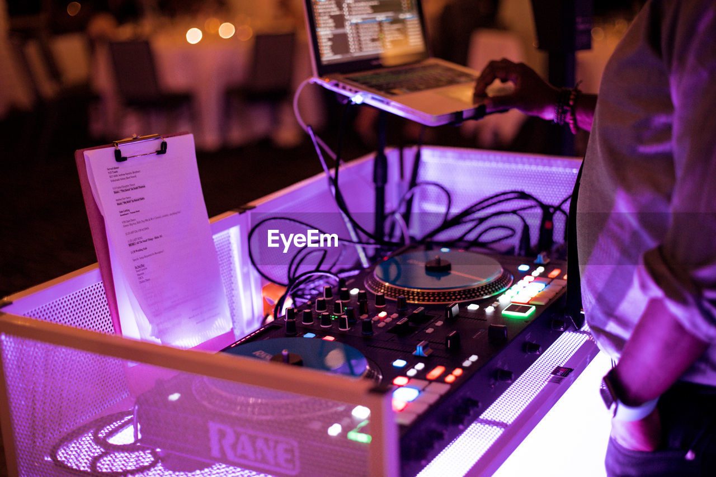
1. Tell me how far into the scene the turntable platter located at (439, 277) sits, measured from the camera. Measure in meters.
The camera sees the turntable platter located at (439, 277) at a depth of 1.486 m.
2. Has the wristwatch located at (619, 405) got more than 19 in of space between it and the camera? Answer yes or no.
yes
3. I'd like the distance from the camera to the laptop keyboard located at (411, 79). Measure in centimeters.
The laptop keyboard located at (411, 79) sits 177.6 cm from the camera.
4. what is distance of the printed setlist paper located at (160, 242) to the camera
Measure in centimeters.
Measured from the camera, the printed setlist paper located at (160, 242) is 136.6 cm away.
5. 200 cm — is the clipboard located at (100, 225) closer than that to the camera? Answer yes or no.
yes
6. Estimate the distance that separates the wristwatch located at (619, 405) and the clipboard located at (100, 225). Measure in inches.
Taking depth into account, the wristwatch located at (619, 405) and the clipboard located at (100, 225) are 26.3 in apart.
